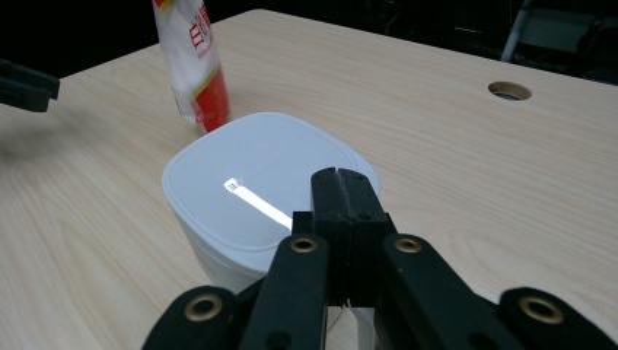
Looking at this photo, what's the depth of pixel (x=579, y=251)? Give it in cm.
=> 22.9 cm
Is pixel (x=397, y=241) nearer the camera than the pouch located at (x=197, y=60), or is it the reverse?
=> pixel (x=397, y=241)
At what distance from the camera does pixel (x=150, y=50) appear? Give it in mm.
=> 549 mm
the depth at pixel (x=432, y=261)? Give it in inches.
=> 2.5 in
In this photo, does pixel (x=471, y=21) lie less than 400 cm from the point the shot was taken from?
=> yes
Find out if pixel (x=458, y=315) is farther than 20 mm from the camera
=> yes
